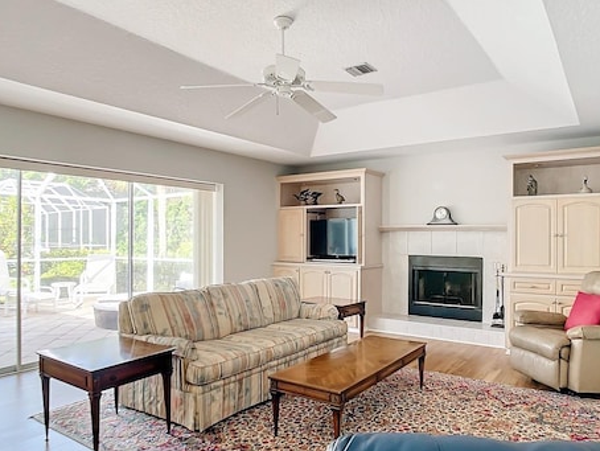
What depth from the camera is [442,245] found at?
6.21 metres

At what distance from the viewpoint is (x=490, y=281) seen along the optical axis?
5.81 metres

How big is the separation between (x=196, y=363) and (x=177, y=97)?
258 cm

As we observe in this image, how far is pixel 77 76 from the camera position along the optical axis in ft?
12.2

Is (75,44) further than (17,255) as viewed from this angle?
No

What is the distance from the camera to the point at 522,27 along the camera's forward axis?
2623mm

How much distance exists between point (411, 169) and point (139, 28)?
4.16 metres

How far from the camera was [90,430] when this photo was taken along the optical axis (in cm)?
313

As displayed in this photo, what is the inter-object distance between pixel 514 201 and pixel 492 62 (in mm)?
1865

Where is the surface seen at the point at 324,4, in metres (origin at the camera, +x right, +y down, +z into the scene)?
(0.16, -1.46, 3.03)

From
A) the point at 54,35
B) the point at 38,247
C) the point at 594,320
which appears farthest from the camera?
the point at 38,247

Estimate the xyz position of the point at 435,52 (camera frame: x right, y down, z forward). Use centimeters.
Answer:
(114, -146, 382)

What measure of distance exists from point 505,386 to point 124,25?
4.30 meters

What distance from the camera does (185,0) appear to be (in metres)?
3.02

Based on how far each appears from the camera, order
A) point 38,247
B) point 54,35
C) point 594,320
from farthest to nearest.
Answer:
point 38,247, point 594,320, point 54,35

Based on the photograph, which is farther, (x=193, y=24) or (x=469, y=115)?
(x=469, y=115)

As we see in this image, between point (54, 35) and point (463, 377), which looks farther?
point (463, 377)

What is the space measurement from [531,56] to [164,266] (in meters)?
4.63

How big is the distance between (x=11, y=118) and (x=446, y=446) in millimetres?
4715

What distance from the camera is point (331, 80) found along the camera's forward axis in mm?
4429

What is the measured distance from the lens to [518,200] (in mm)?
5187

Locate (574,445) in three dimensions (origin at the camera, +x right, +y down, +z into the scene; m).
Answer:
(0.46, 0.37, 0.75)

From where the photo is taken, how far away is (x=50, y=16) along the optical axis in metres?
3.18
